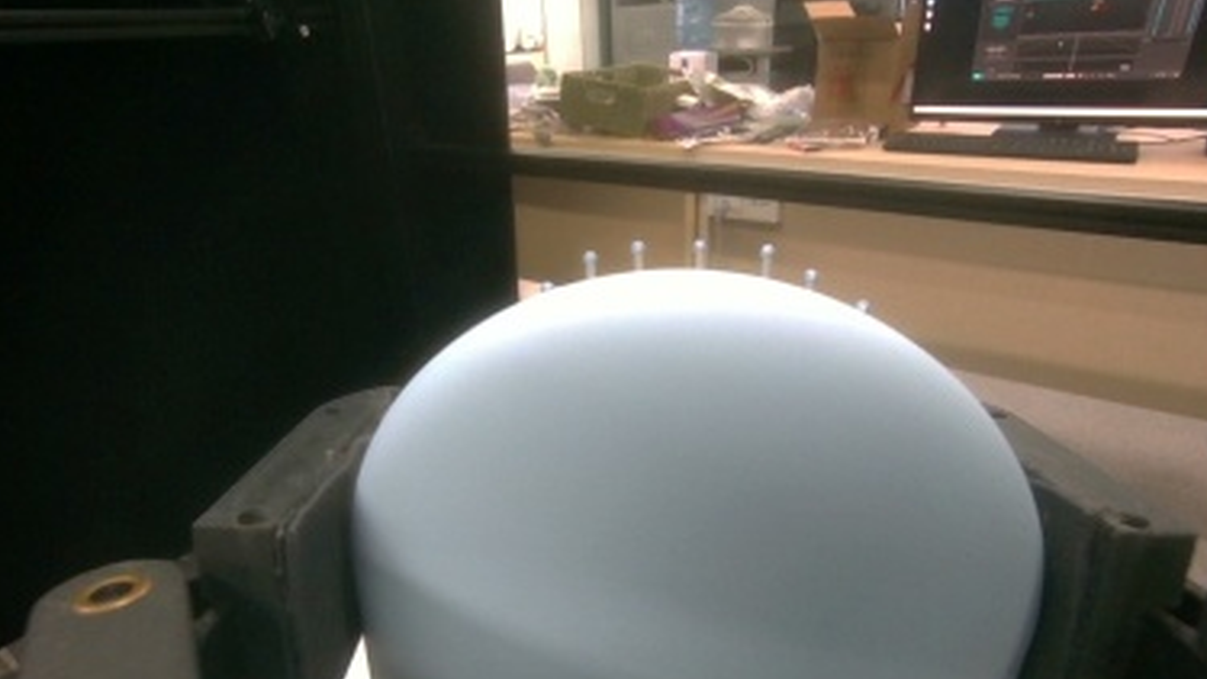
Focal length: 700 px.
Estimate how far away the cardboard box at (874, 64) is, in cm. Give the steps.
True size ≈ 19.9 cm
Endpoints: (820, 60), (910, 68)
Apparent size = sqrt((910 - 820)^2 + (68 - 60)^2) = 90 px
Distance = focal length * true size / apparent size = 700 * 19.9 / 90 = 154.8 cm
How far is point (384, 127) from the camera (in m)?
1.301
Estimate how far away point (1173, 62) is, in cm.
135.5
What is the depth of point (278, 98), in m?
1.219
